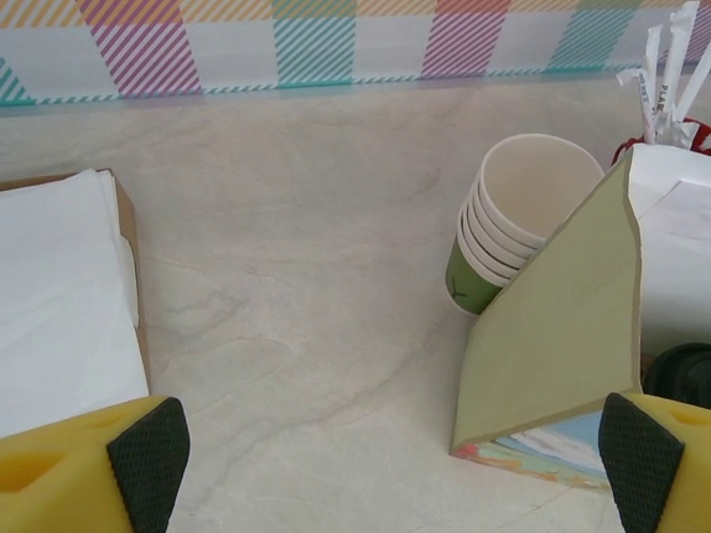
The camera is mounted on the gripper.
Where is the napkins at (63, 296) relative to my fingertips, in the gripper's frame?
Left: 238mm; down: 121mm; forward: 230mm.

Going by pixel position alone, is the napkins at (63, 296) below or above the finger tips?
Above.

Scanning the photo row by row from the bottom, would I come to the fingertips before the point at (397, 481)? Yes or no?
No.

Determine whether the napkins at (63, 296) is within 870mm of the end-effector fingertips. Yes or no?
Yes.

